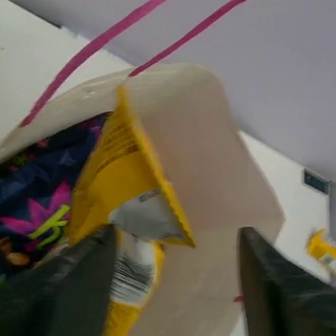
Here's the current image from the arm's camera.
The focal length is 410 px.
1. distance from the point at (332,54) to the crinkly blue cookie bag at (20,218)?
around 41.7 cm
2. How far is the point at (6,62) away from the point at (289,48)?
around 33.1 cm
3. Estimate how far the point at (308,73) lies from the point at (165,41) in the physical scene.
around 19.8 cm
4. the camera and the crinkly blue cookie bag at (20,218) less than 20 cm apart? True or false?
false
5. what is distance between the point at (145,80) and the point at (122,35)
around 29.7 cm
